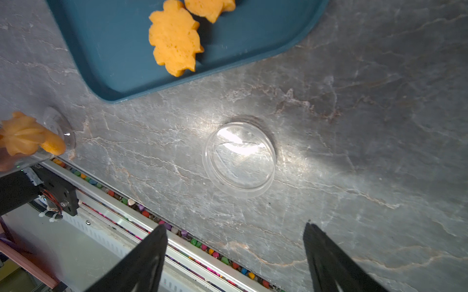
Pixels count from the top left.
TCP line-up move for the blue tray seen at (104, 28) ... Left 11.9 cm, up 10.7 cm.
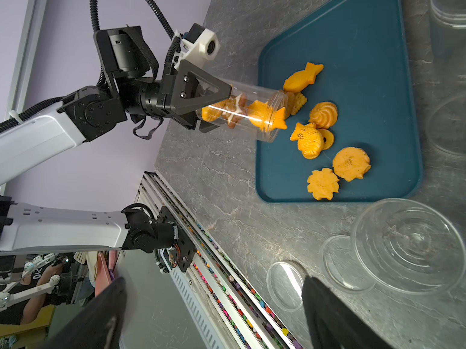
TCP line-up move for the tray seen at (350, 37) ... Right 20.4 cm, up 12.5 cm.
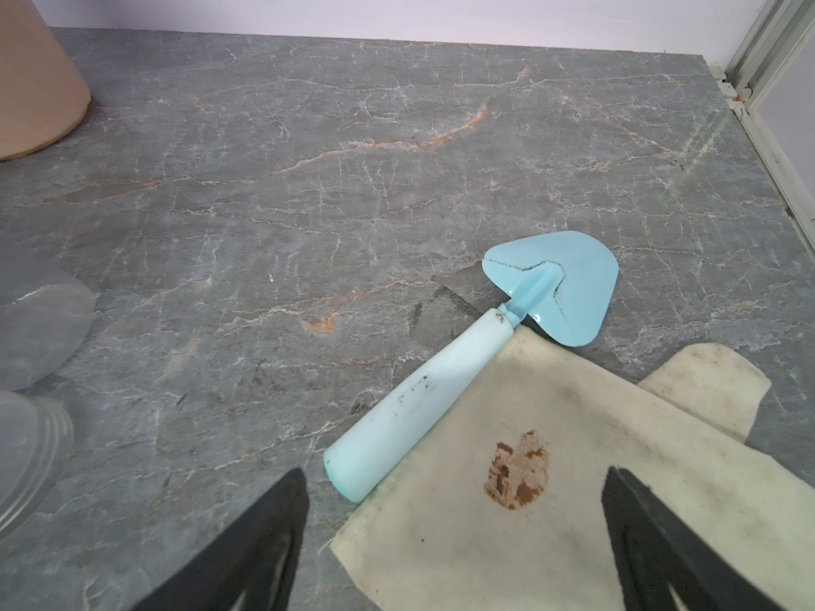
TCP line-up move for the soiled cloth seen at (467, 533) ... Right 0.5 cm, down 6.0 cm.
